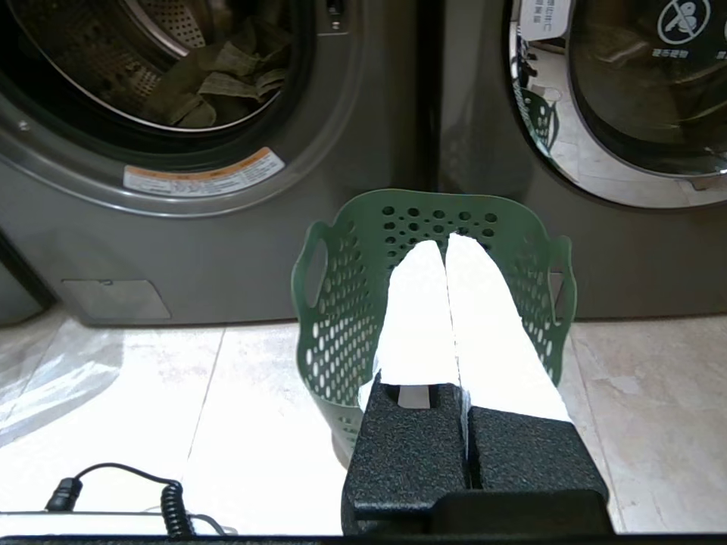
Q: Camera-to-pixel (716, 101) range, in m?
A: Approximately 0.577 m
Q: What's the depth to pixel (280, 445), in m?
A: Approximately 0.794 m
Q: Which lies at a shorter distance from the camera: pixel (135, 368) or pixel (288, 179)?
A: Pixel (288, 179)
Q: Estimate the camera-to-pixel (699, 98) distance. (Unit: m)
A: Approximately 0.574 m
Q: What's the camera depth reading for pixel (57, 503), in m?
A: Approximately 0.551 m
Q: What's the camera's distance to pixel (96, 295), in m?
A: Approximately 0.897 m
